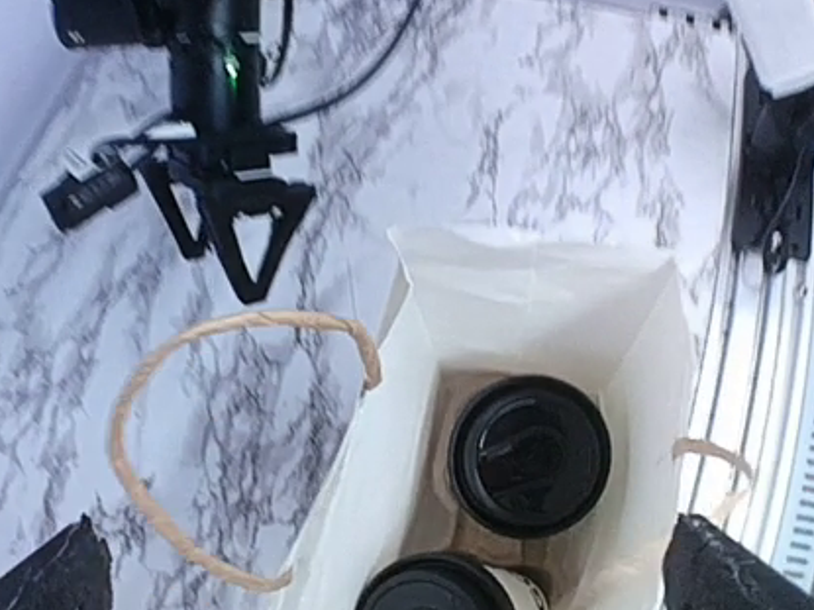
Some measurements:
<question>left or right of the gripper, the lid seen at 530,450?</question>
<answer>right</answer>
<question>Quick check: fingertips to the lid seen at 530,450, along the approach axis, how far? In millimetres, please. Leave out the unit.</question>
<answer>184</answer>
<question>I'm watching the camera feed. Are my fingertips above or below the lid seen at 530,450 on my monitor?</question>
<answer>below</answer>
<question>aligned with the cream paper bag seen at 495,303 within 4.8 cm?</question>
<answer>no</answer>
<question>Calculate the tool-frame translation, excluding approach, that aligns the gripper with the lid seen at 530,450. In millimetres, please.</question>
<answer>77 right / 155 down</answer>
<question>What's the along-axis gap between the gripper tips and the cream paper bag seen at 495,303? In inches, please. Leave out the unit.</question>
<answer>7.6</answer>
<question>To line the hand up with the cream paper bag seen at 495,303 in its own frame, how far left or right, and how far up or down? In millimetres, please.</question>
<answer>52 right / 71 down</answer>
